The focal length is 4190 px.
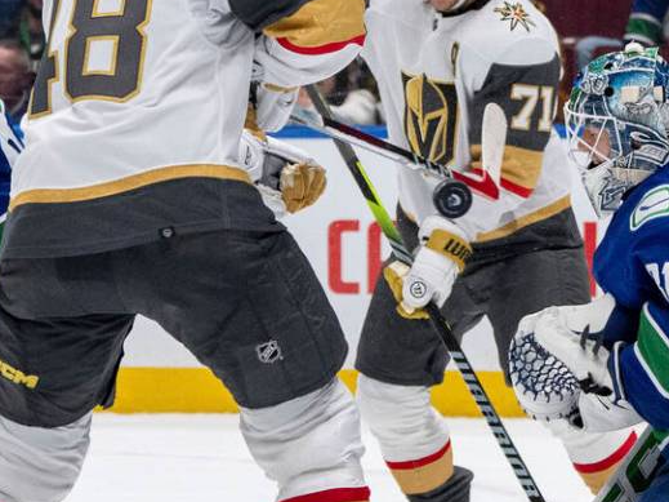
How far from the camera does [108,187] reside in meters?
5.35

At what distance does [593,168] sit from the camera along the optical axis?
230 inches

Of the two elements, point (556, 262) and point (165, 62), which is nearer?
point (165, 62)

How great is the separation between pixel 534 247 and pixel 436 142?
28 centimetres

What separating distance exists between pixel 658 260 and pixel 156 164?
0.67 m

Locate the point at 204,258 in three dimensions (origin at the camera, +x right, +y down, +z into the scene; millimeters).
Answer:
(-165, 10, 5316)

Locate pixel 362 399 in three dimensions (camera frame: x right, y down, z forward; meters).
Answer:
(0.06, 0.29, 8.18)

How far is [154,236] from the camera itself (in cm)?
531

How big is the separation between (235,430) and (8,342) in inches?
249

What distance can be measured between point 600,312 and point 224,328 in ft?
2.12

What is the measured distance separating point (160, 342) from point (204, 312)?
699 centimetres

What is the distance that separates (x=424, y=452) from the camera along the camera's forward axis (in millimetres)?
8187

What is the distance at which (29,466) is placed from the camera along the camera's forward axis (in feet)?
18.2

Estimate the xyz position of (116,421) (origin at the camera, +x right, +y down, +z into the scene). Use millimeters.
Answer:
(-628, 491, 12097)

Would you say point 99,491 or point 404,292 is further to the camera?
point 99,491

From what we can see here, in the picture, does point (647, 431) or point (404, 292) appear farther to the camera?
point (404, 292)

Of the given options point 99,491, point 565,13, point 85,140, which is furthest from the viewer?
point 565,13

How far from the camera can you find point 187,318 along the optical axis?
17.7 feet

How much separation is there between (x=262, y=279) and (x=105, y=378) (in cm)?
40

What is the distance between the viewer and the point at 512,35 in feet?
25.9

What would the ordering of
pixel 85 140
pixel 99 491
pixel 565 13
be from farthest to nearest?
pixel 565 13, pixel 99 491, pixel 85 140

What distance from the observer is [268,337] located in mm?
5333

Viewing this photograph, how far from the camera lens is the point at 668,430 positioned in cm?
577
